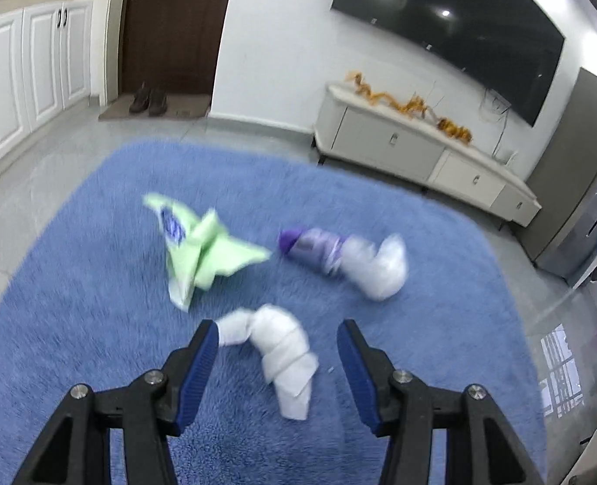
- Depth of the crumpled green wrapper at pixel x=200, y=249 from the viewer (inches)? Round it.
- 7 in or so.
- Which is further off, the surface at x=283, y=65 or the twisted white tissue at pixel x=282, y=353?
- The surface at x=283, y=65 is the farther one.
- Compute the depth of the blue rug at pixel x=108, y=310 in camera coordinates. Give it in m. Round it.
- It's 0.15 m away.
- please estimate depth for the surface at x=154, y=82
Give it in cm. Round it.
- 161 cm, roughly.
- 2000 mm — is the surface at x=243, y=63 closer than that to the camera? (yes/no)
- Yes.
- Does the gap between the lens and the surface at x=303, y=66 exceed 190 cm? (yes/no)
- No.
